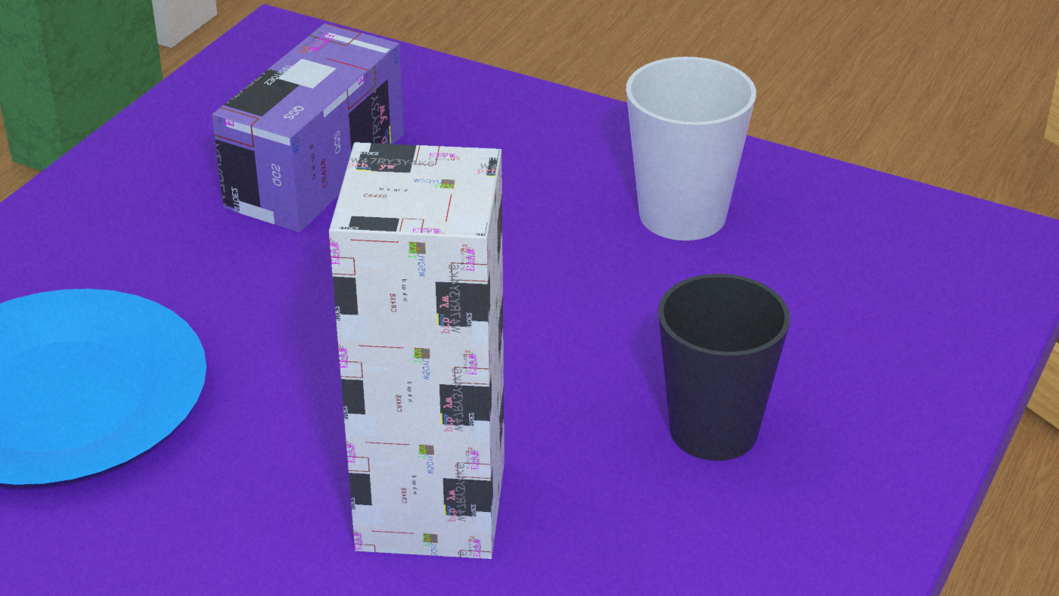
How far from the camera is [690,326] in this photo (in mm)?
988

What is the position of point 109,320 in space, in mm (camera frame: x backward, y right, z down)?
(-1063, -249, 13)

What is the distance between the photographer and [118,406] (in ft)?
3.321

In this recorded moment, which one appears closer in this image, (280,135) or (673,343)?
(673,343)

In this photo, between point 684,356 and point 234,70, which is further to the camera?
point 234,70

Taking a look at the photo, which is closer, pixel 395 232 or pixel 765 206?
pixel 395 232

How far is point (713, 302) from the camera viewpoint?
3.232 ft

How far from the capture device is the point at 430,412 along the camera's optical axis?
86.5 centimetres

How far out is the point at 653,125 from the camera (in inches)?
42.92

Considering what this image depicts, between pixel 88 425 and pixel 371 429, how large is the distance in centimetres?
21.0

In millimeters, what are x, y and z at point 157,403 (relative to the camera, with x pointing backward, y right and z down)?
(-1005, -208, 59)

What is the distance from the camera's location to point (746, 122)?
1.101 meters

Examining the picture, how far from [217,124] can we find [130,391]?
198 millimetres

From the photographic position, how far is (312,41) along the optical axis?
3.934 feet

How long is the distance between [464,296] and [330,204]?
376mm

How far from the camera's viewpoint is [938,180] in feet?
7.848

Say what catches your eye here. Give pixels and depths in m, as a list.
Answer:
- cup [718,381]: 0.939 m

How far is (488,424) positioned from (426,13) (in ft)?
6.395
